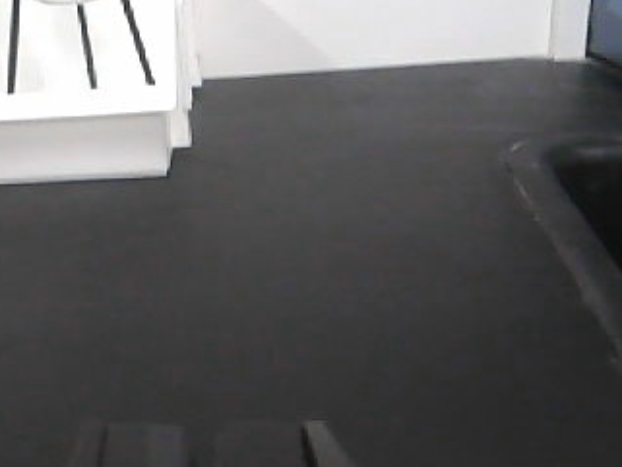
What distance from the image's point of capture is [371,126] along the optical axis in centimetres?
72.4

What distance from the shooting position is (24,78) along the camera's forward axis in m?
0.730

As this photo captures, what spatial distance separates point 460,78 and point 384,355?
414 millimetres

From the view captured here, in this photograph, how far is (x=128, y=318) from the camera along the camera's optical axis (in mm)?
488

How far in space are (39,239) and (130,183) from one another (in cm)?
9.3

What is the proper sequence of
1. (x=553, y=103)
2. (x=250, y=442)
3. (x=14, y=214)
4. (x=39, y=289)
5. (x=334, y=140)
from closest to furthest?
1. (x=250, y=442)
2. (x=39, y=289)
3. (x=14, y=214)
4. (x=334, y=140)
5. (x=553, y=103)

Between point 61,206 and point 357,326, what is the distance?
0.232 meters

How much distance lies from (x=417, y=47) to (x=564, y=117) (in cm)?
17.4

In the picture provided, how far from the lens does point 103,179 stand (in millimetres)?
643

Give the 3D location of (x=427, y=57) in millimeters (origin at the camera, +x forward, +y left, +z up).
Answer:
(857, -100, 154)

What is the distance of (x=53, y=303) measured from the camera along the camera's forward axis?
1.646 ft

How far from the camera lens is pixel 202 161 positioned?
0.670m

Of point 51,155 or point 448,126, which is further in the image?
point 448,126

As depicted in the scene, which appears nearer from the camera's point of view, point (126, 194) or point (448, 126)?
point (126, 194)

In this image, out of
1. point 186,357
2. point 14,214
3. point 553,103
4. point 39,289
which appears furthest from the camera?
point 553,103

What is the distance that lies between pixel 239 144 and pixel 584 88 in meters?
0.281

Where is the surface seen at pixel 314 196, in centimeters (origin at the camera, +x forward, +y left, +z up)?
(61.7, -0.2, 2.4)

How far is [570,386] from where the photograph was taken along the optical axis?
1.428 feet

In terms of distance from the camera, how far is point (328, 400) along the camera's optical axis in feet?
1.398

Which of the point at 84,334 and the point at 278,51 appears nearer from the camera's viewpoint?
the point at 84,334

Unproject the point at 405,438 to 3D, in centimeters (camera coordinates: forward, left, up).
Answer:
(40.3, -3.9, -8.5)

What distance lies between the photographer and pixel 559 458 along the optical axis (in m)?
0.393

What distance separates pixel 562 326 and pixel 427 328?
0.064 m
